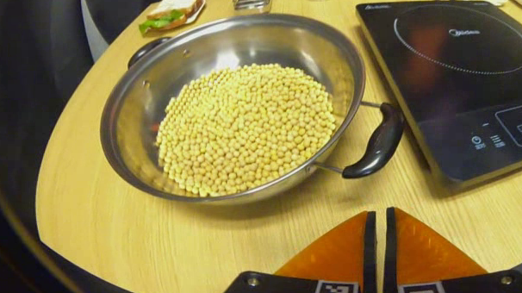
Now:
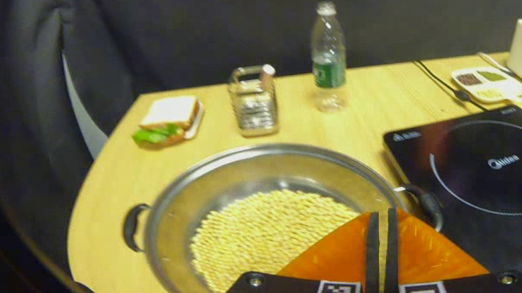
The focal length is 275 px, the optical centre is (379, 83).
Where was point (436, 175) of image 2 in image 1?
[397, 34]
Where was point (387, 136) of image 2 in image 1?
[360, 7]
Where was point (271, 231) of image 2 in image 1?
[242, 76]
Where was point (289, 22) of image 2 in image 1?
out of view
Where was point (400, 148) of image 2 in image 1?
[369, 15]
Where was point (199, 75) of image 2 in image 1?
out of view
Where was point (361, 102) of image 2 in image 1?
out of view
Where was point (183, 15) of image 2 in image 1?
out of view
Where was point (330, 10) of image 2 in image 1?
out of view
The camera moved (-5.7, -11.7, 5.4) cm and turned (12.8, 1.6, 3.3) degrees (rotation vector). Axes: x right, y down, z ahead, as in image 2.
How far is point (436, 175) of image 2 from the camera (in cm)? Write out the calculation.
Same point in image 1: (397, 34)
Lens distortion: too large to triangulate
Depth by eye ~ 30.3 cm
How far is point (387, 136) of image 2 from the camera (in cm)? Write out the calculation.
Same point in image 1: (360, 7)
Lens distortion: too large to triangulate
Depth by eye ~ 36.9 cm
